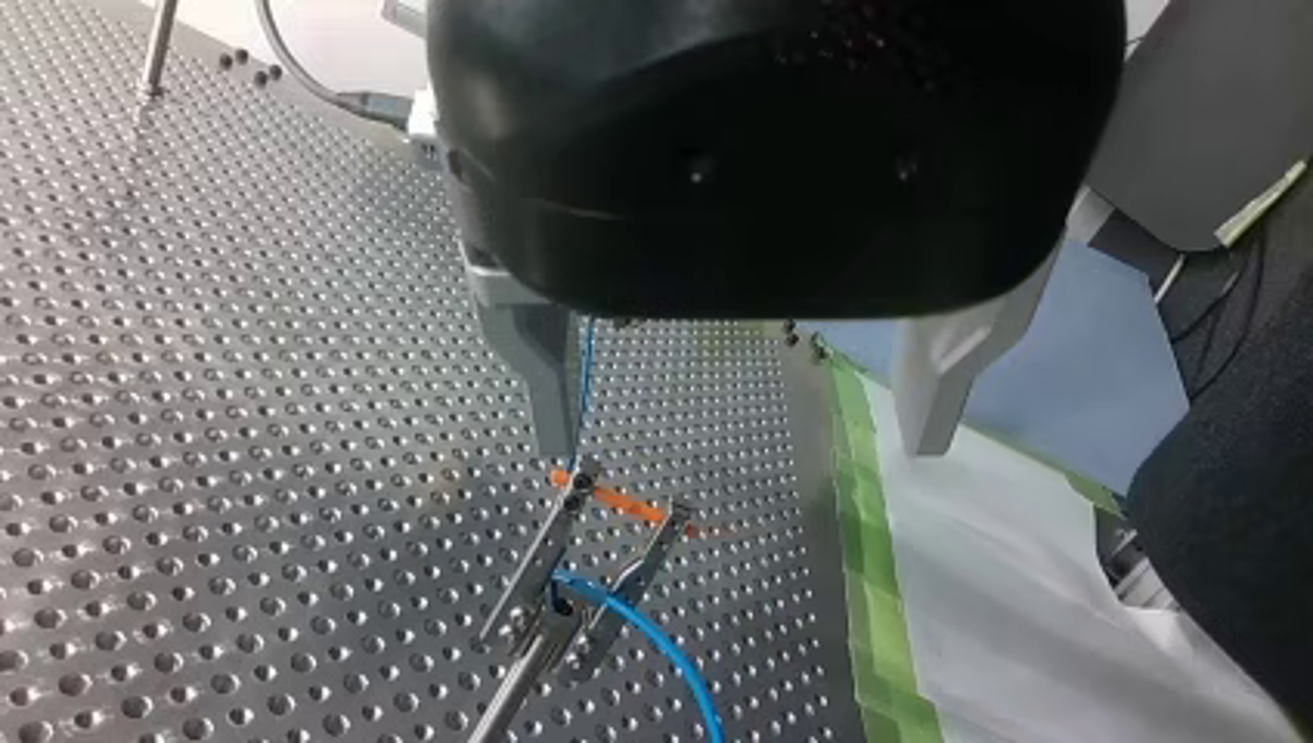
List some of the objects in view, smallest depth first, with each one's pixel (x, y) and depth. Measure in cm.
metal clamp stand: [546, 630], 24.9 cm
metal post: [527, 667], 25.7 cm
green tape: [884, 670], 51.2 cm
white paper sheet: [1017, 633], 63.3 cm

